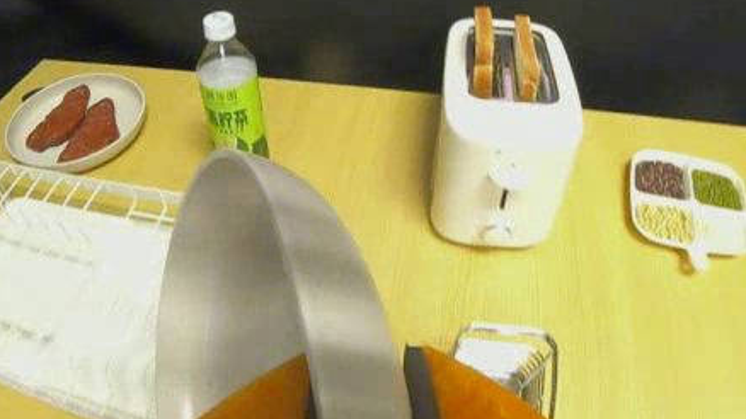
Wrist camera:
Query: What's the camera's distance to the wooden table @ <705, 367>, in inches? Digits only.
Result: 15.3
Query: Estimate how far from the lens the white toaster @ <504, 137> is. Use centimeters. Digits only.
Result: 42.5
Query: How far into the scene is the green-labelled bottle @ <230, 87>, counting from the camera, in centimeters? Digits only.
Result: 49.4
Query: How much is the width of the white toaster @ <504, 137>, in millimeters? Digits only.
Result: 116
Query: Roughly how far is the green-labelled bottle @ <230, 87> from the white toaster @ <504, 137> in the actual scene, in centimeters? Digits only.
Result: 24.8
